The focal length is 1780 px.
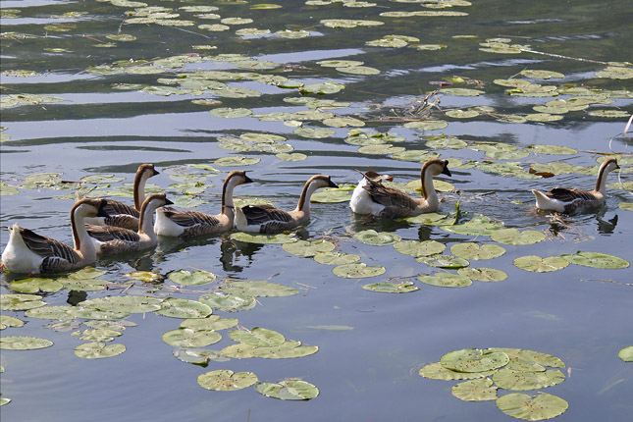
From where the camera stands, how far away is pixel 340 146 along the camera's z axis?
89.1 ft

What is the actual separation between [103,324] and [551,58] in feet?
74.4

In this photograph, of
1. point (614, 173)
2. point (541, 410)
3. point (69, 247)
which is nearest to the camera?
point (541, 410)

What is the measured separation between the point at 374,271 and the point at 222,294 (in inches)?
79.9

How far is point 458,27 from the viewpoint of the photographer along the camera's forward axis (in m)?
42.0

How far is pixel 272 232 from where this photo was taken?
21.2 meters

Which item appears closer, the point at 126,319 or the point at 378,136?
the point at 126,319

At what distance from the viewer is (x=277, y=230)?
21.3m

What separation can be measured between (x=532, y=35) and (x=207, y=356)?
27357 mm

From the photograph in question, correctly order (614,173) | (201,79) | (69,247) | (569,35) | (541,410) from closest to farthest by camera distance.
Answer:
(541,410)
(69,247)
(614,173)
(201,79)
(569,35)

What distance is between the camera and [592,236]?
21.3 metres

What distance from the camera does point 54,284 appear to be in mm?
17578

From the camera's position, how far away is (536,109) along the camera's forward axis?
2961cm

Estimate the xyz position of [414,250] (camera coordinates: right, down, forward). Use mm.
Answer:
(1081, 438, 19562)

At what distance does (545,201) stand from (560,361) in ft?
23.2

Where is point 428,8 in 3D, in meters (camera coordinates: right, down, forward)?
(2.85, -5.17, 45.28)

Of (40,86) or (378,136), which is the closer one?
(378,136)

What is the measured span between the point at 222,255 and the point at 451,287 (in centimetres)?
337

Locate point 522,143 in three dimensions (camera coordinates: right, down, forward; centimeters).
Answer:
(314, -103, 2709)

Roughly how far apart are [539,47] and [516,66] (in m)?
3.18

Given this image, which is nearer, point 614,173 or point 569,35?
point 614,173

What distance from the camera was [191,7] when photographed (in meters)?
45.6

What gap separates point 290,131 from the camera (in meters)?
28.1
